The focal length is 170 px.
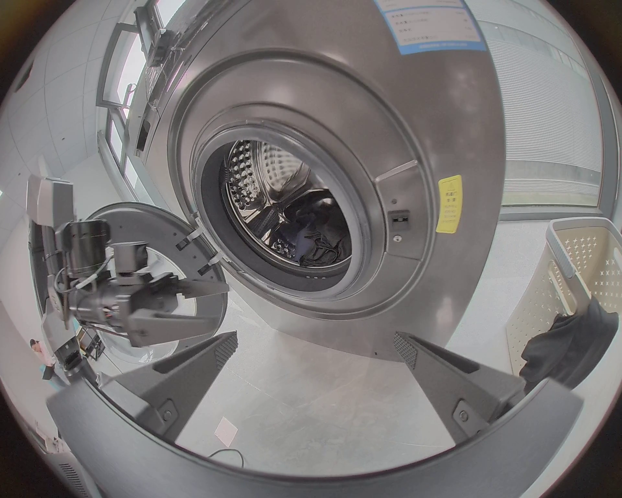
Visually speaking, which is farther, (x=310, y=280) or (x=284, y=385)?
(x=284, y=385)

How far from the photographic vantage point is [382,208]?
15.7 centimetres

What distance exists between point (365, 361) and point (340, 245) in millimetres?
369

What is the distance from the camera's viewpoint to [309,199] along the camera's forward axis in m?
0.507

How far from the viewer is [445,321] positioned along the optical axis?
21.2 centimetres

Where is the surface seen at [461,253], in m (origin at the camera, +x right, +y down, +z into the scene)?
(0.154, 0.005, 0.138)

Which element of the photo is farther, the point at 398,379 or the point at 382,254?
the point at 398,379

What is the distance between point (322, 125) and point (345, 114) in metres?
0.023

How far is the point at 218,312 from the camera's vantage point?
40.1cm

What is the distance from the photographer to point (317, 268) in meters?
0.376

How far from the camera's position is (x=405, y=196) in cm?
13.7

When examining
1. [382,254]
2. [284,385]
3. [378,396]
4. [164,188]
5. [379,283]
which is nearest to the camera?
[382,254]

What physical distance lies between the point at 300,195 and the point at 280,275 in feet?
0.888

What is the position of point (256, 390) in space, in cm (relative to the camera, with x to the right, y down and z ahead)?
(-19.6, 50.0, 46.7)

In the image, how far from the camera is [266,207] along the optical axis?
58.9 centimetres

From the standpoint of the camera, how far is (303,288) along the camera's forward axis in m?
0.345

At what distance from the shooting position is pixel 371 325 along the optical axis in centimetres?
30.2

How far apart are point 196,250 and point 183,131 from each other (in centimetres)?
24.3

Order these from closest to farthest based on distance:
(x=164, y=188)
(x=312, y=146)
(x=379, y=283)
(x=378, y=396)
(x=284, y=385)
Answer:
(x=312, y=146), (x=379, y=283), (x=164, y=188), (x=378, y=396), (x=284, y=385)

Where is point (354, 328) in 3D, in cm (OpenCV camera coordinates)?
(9.4, 17.6, 34.0)

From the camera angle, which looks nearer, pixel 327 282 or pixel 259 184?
pixel 327 282

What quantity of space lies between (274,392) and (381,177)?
65.1 centimetres

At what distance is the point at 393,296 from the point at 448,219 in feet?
0.461
